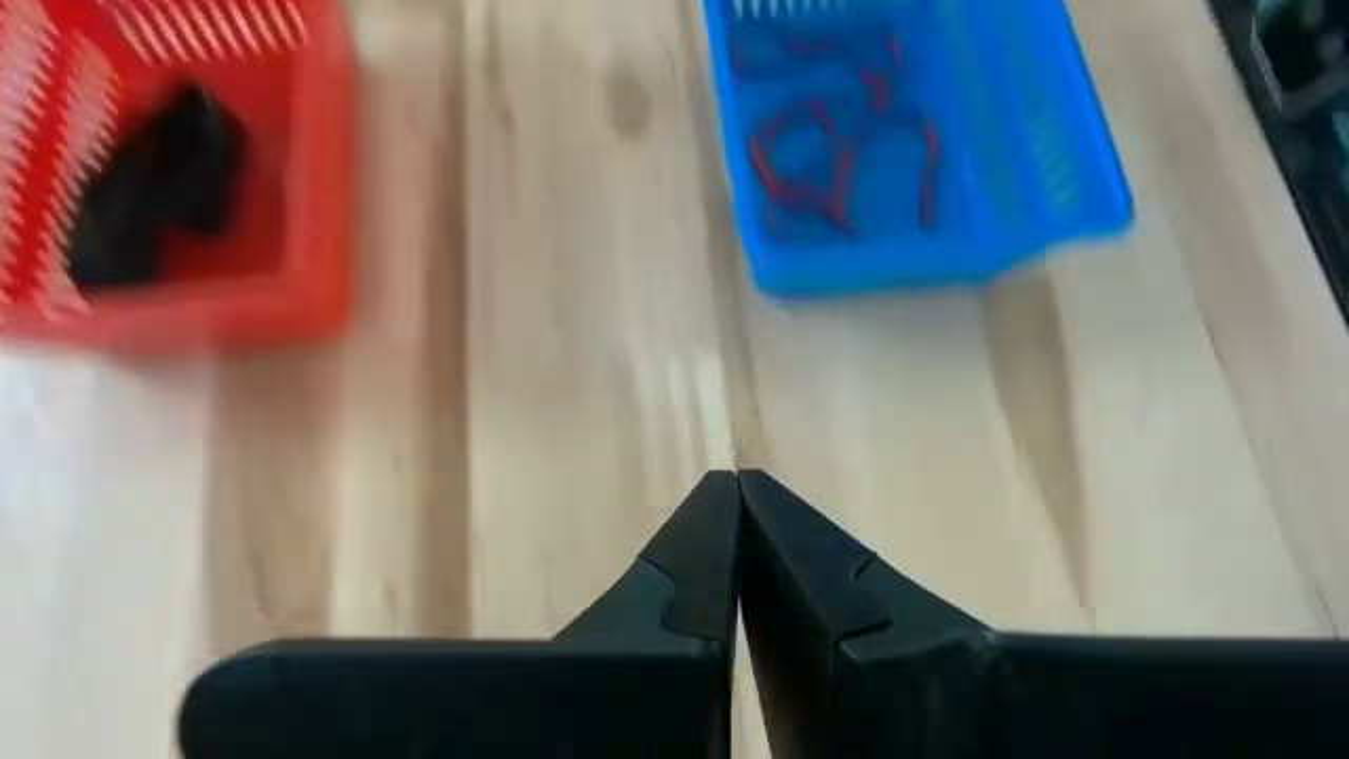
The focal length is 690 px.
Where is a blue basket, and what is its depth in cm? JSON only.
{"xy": [995, 81], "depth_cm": 24.3}
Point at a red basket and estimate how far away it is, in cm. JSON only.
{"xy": [268, 287], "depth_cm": 18.2}
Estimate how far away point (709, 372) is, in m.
0.238
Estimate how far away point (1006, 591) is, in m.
0.217
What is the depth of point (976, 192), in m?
0.254
